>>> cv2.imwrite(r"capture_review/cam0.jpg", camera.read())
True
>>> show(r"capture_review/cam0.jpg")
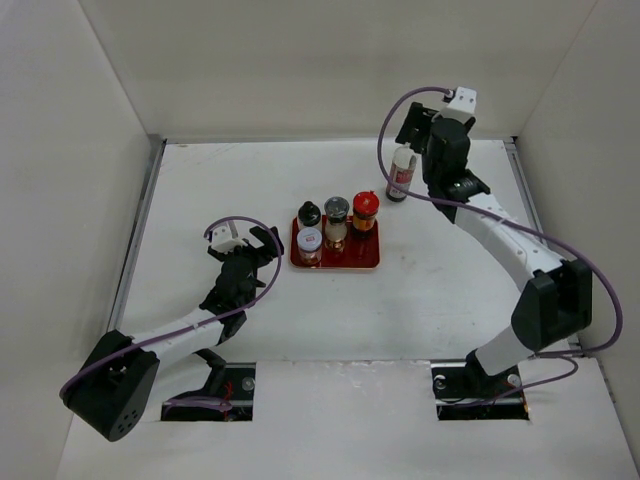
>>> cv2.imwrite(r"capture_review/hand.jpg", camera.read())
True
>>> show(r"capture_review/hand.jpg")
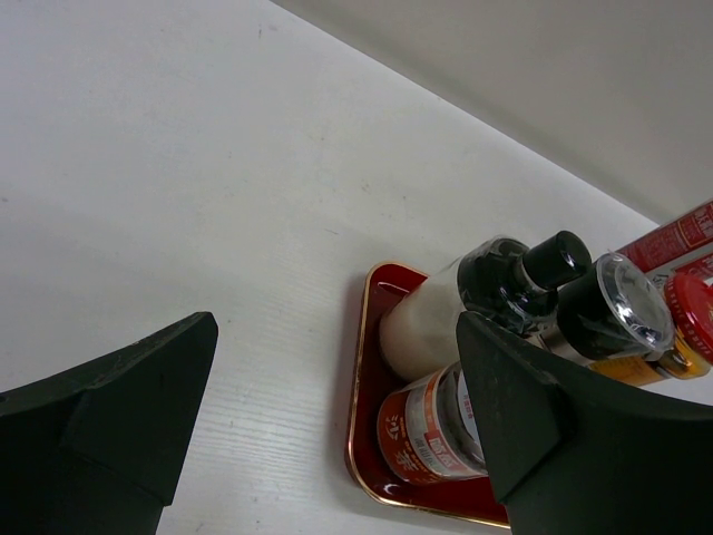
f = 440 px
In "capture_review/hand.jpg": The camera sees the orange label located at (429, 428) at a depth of 9.0 in.
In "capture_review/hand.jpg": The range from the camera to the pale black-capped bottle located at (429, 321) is 10.6 in.
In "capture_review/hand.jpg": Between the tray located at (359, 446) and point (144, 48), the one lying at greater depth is point (144, 48).
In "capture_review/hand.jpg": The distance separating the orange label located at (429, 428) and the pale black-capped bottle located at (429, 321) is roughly 2.6 in.
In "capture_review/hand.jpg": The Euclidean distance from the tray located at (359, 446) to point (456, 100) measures 18.1 in.
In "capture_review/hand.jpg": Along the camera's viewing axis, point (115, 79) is 12.4 in out.
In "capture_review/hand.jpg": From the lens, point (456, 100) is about 22.0 in away.
